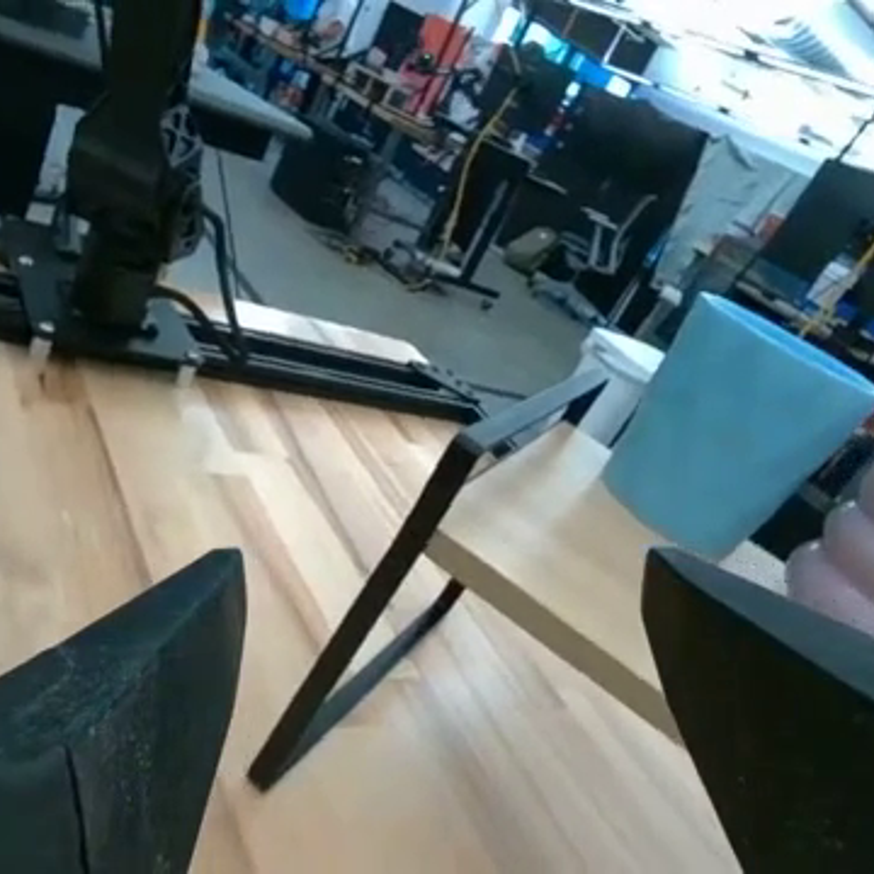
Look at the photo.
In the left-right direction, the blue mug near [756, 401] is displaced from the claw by 14.5 centimeters to the right.
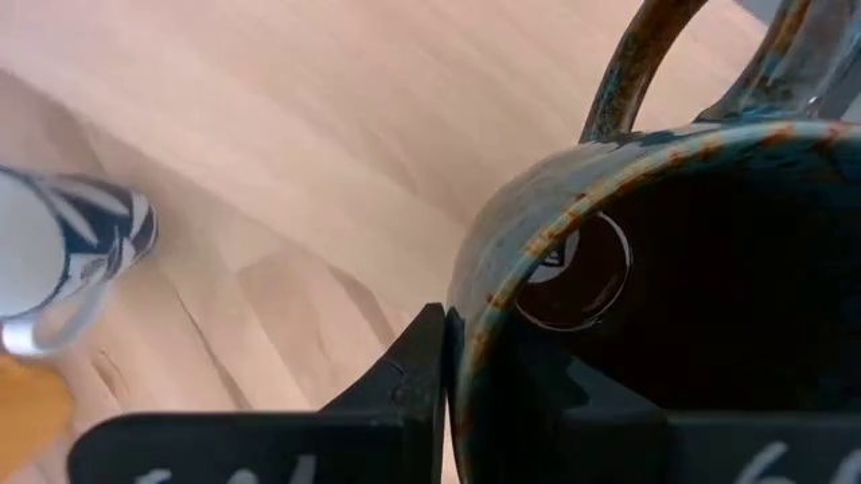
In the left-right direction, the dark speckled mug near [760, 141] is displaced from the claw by 4.2 centimeters to the right.
